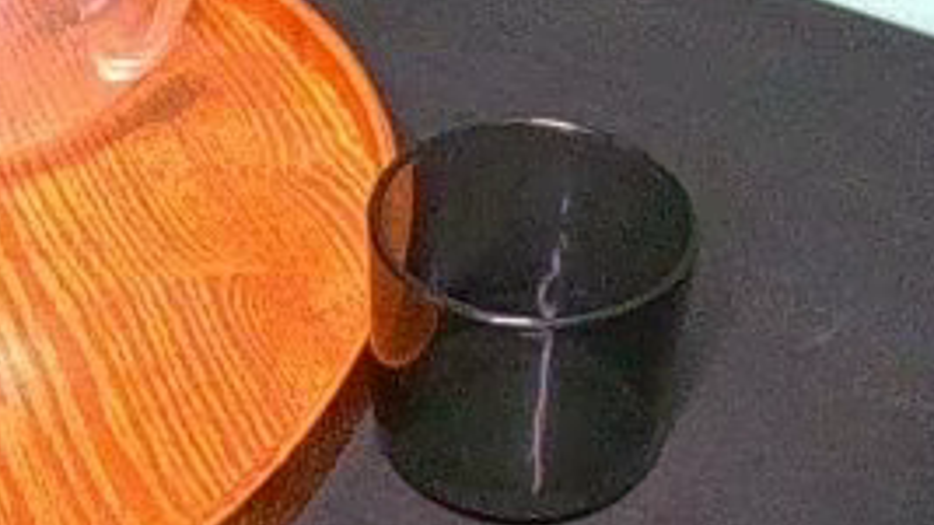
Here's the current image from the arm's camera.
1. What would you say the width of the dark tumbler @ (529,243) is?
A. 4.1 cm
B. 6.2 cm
B. 6.2 cm
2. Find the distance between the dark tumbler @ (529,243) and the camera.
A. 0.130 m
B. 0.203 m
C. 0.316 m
C. 0.316 m
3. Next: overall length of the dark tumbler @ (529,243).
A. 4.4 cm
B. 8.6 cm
B. 8.6 cm
